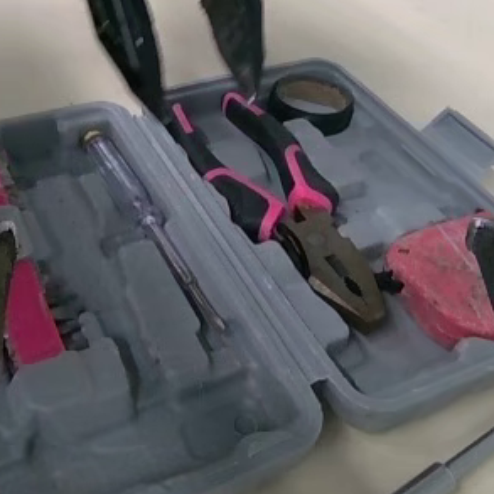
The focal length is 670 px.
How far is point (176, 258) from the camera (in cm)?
25.9
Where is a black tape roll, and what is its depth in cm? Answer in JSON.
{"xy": [312, 91], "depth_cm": 35.6}
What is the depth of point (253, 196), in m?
0.28
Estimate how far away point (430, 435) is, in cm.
22.3
